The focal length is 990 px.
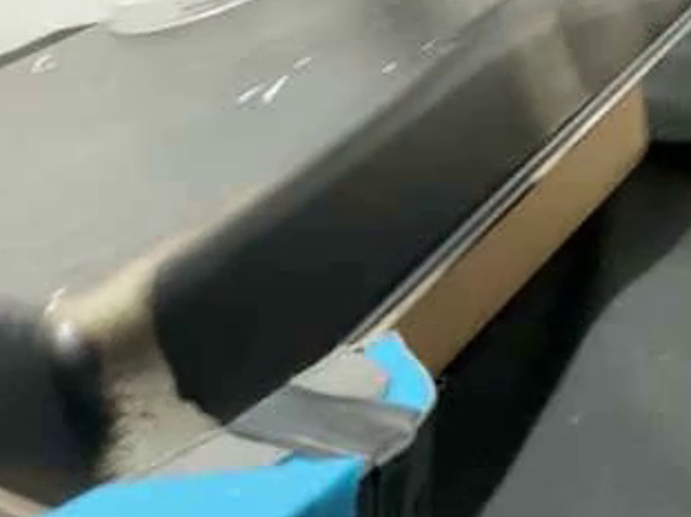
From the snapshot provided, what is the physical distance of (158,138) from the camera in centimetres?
28.1

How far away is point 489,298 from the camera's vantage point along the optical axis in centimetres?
37.0

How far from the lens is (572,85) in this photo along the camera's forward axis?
33.5 centimetres

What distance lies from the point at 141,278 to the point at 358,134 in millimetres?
79

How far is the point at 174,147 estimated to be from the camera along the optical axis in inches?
10.56

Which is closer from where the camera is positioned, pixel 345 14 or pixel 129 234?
pixel 129 234

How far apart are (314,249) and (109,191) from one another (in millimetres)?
55

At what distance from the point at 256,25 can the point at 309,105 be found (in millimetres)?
129

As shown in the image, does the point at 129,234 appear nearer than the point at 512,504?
Yes

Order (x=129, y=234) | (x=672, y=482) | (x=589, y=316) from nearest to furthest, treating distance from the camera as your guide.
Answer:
(x=129, y=234)
(x=672, y=482)
(x=589, y=316)

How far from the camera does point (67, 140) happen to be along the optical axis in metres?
0.304

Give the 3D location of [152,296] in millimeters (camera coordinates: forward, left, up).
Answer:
(197, 39, -8)

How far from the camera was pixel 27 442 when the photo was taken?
0.676 feet

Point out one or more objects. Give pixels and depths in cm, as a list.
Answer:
- case (214, 187): 23.1 cm

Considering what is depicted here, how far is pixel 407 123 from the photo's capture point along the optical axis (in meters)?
0.265

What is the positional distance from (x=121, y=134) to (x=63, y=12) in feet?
3.435

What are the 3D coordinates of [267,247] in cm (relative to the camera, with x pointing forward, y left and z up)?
(22.2, 1.8, 0.3)

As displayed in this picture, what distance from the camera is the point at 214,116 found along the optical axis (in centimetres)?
28.8
